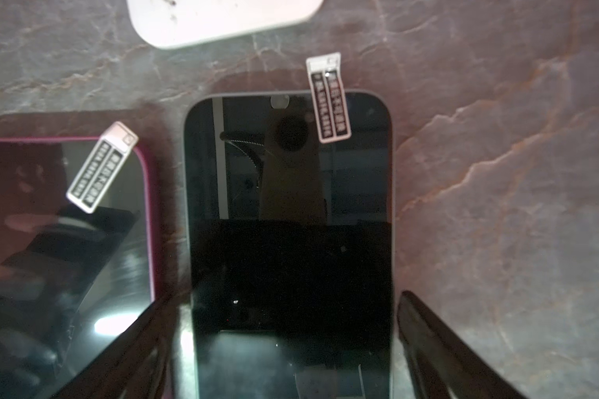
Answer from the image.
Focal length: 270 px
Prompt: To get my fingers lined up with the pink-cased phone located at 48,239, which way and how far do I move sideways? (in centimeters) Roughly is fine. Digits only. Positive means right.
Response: -8

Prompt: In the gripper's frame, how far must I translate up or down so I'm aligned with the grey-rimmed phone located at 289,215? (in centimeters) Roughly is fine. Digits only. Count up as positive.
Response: 3

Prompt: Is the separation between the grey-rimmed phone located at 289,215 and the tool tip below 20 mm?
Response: No.

